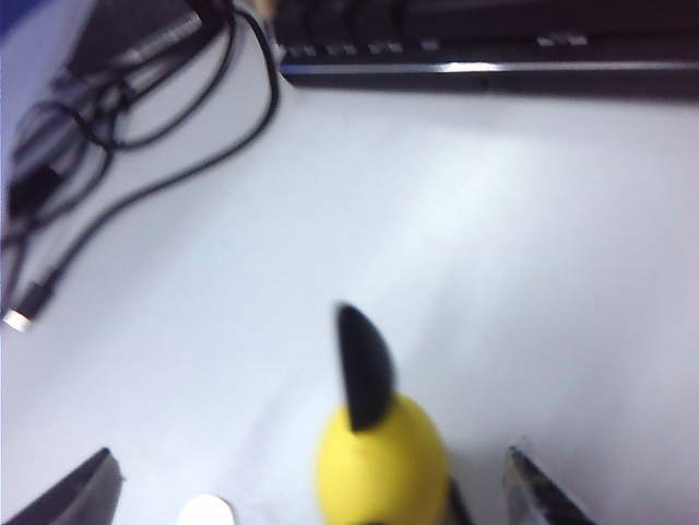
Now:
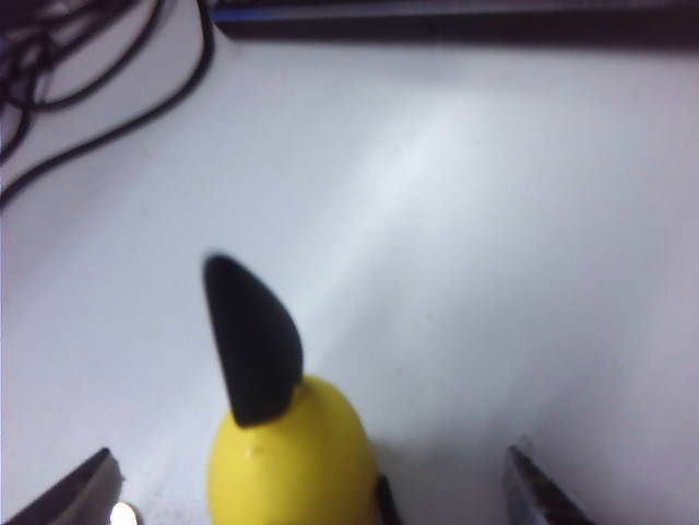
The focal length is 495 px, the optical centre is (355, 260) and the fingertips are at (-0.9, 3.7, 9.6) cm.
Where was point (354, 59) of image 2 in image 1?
[410, 107]
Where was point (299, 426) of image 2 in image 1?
[392, 434]
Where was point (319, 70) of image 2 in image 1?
[378, 117]
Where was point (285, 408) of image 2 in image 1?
[384, 419]
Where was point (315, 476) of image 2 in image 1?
[407, 474]
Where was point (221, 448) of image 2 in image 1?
[326, 451]
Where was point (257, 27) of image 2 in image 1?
[321, 78]
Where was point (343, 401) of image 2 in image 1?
[423, 414]
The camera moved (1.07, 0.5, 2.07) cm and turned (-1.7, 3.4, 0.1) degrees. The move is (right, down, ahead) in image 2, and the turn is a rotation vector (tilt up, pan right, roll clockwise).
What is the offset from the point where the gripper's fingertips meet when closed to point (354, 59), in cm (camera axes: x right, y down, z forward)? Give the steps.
Match in image 1: (410, 107)
Lens distortion: small
Without the rotation = (410, 107) rotated by (1.7, -3.4, -0.1) degrees = (381, 91)
Shift in y = 91 − 59 = 32 px
Pixels from centre = 91 − 260 = -169 px
Depth = (focal length × move down − pixels from centre × move ahead) ÷ shift = (495 × 0.5 − (-169) × 2.07) ÷ 32 = (247.5 − (-349.83)) ÷ 32 = 597.33 ÷ 32 = 18.7 cm
Right of the camera = (x − centre x) × depth ÷ focal length = (354 − 355) × 18.7 ÷ 495 = 0.0 cm
Down from the camera = (y − centre y) × depth ÷ focal length = (59 − 260) × 18.7 ÷ 495 = -7.6 cm
From the fingertips = (right, down, depth) − fingertips = (0.0, -7.6, 18.7) − (-0.9, 3.7, 9.6) = (0.9, -11.3, 9.1) cm
Between the fingers? no
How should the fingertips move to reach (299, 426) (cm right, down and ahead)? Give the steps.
Match in image 1: (392, 434)
Lens distortion: small
Without the rotation = (392, 434) rotated by (1.7, -3.4, -0.1) degrees = (363, 417)
Shift in x = 363 − 299 = 64 px
Pixels from centre = 363 − 355 = 8 px
Depth = (focal length × move right − pixels from centre × move ahead) ÷ shift = (495 × 1.07 − 8 × 2.07) ÷ 64 = (529.65 − 16.56) ÷ 64 = 513.09 ÷ 64 = 8.0 cm
Right of the camera = (x − centre x) × depth ÷ focal length = (299 − 355) × 8.0 ÷ 495 = -0.9 cm
Down from the camera = (y − centre y) × depth ÷ focal length = (426 − 260) × 8.0 ÷ 495 = 2.7 cm
From the fingertips = (right, down, depth) − fingertips = (-0.9, 2.7, 8.0) − (-0.9, 3.7, 9.6) = (0.0, -1.0, -1.6) cm
Between the fingers? maybe
